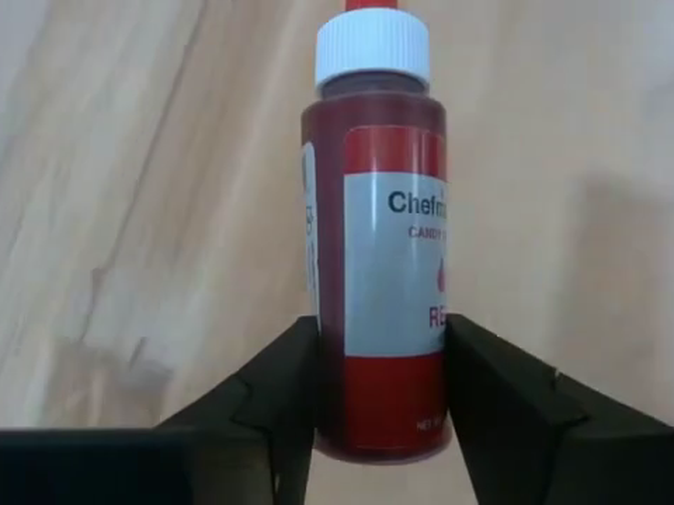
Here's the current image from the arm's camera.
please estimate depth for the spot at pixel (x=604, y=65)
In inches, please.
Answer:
~7.6 inches
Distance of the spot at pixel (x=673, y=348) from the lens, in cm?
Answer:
~17.1 centimetres
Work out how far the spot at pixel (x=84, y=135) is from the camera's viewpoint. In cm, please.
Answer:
~16.5 centimetres
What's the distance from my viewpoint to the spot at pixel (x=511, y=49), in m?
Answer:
~0.191 metres
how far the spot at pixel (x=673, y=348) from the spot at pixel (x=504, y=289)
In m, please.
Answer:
~0.070 metres
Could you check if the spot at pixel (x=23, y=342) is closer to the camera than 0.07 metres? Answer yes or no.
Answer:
no
